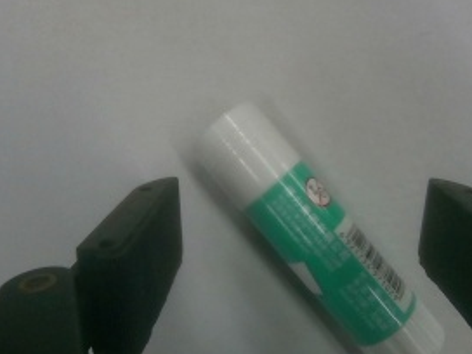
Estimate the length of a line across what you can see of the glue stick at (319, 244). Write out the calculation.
Physical size ≈ 2.3 cm
Edge pixels: (292, 268), (350, 218)
Size in pixels = sqrt((350 - 292)^2 + (268 - 218)^2) = 77 px
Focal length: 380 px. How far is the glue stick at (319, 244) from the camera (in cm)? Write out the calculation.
Depth = focal length * physical size / size in pixels = 380 * 2.3 / 77 = 11.4 cm
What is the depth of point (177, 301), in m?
0.13
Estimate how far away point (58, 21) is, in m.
0.13
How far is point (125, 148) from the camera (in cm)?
13.1
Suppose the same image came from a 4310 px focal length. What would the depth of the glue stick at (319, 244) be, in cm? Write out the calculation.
Depth = focal length * physical size / size in pixels = 4310 * 2.3 / 77 = 128.7 cm
